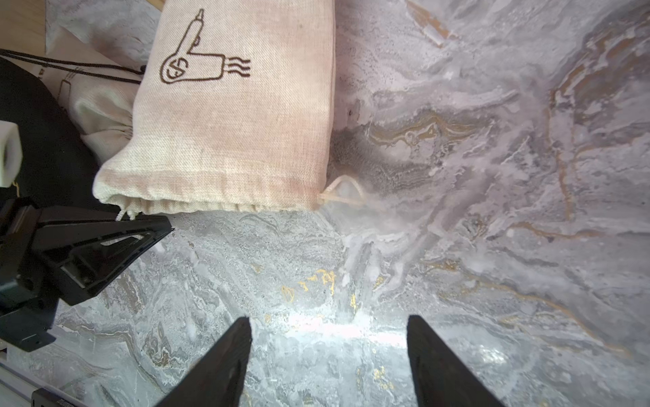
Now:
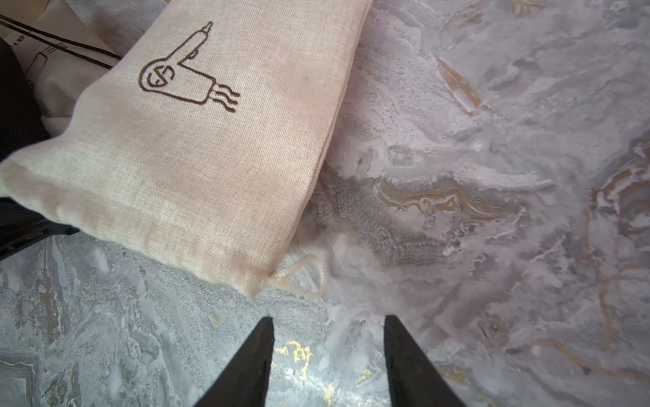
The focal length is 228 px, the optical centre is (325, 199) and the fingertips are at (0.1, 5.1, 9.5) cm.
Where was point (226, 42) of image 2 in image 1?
[223, 21]
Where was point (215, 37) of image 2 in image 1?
[211, 20]
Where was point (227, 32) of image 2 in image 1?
[220, 12]
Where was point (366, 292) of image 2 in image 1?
[370, 219]
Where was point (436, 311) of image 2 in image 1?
[428, 221]
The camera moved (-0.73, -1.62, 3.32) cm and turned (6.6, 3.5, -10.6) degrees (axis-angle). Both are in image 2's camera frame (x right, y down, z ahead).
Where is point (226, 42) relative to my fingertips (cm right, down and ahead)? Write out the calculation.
In image 1: (223, 21)
Lens distortion: small, but non-square pixels can throw off triangulation
Depth by eye ≈ 15.9 cm
Right of the camera ≈ -6.9 cm
Down from the camera ≈ -10.2 cm
From the fingertips = (right, down, depth) - fingertips = (-6.9, -10.2, 15.9) - (0.1, 5.1, 9.5) = (-7.0, -15.3, 6.4) cm
Between the fingers? no
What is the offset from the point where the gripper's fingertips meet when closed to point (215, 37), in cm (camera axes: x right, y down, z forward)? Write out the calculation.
In image 1: (211, 20)
Lens distortion: small, but non-square pixels can throw off triangulation
Depth by eye ≈ 16.2 cm
Right of the camera ≈ -7.8 cm
Down from the camera ≈ -10.8 cm
From the fingertips = (right, down, depth) - fingertips = (-7.8, -10.8, 16.2) - (0.1, 5.1, 9.5) = (-7.9, -15.9, 6.7) cm
Between the fingers? no
